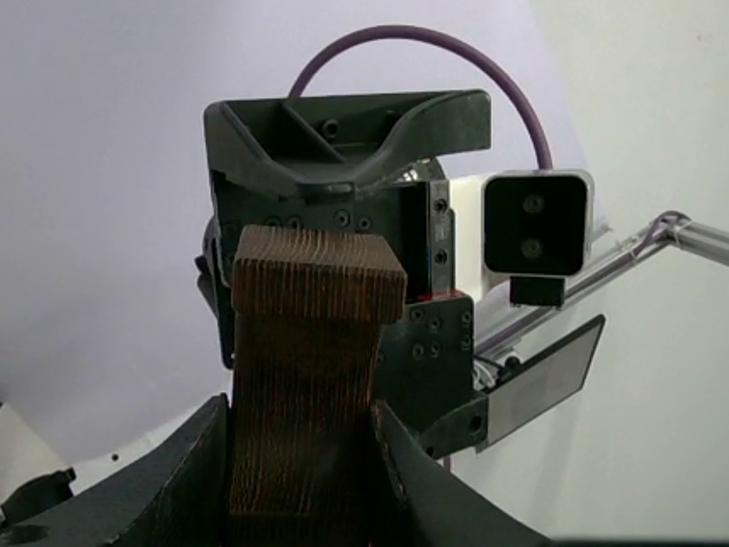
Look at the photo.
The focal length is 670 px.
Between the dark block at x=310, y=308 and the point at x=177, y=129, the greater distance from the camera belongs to the point at x=177, y=129.
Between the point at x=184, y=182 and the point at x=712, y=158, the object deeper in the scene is the point at x=712, y=158.
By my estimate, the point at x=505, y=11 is 0.871 m from the camera.
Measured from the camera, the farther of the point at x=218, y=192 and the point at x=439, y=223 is the point at x=439, y=223.
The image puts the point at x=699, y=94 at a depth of 1.041 m.
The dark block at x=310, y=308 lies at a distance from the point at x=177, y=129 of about 0.715 m.
